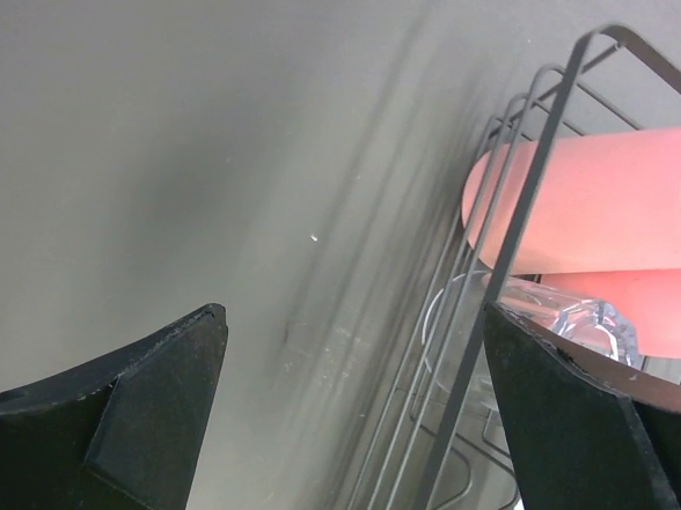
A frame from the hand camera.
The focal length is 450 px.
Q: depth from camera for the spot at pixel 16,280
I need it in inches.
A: 9.0
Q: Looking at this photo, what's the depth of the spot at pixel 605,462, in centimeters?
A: 7.5
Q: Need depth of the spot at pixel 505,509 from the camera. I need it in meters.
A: 0.329
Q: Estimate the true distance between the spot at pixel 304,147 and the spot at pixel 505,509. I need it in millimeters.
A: 298
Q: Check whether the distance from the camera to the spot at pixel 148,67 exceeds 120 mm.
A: yes
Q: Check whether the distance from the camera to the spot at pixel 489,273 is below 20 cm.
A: no
